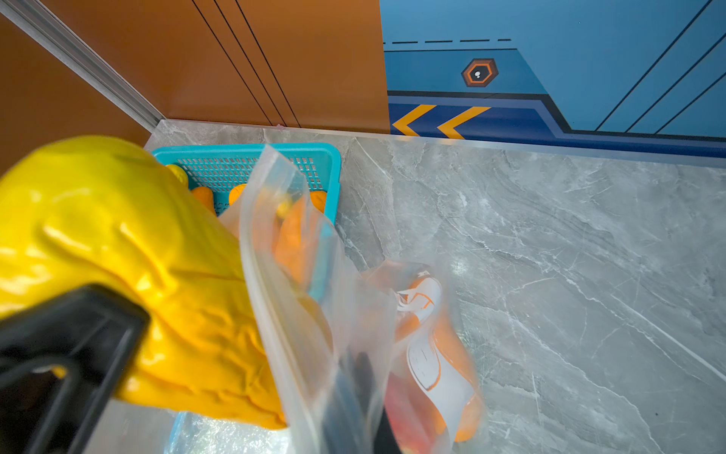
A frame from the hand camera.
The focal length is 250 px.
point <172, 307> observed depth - 0.063 metres
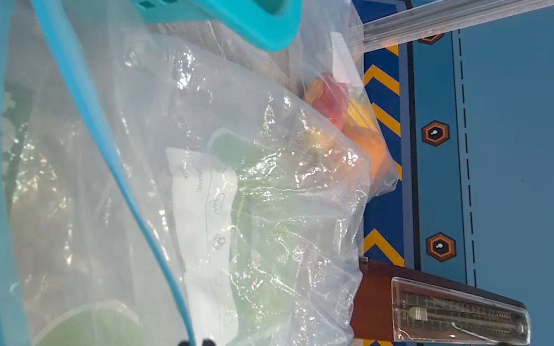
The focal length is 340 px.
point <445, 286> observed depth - 0.504 metres
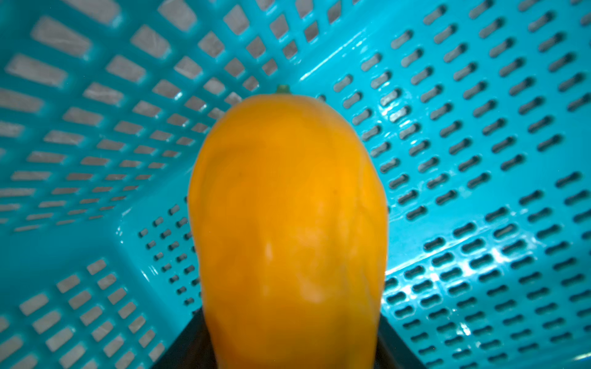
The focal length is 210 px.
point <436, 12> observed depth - 0.091 metres
